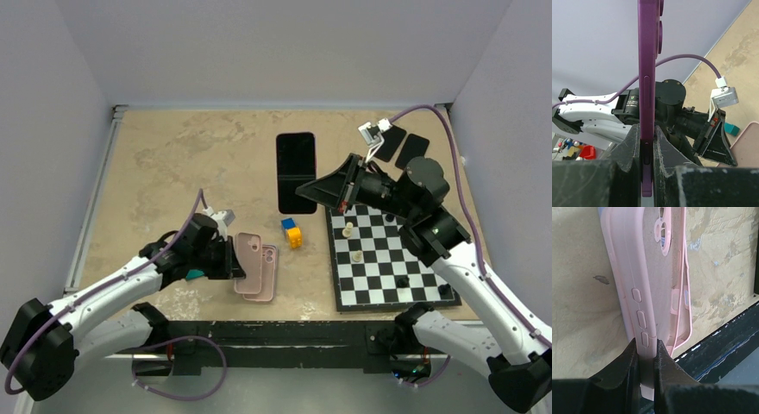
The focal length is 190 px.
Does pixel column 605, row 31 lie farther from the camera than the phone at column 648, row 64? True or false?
True
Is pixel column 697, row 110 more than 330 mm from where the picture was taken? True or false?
True
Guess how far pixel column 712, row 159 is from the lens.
413 mm
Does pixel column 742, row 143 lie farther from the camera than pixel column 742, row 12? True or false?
False
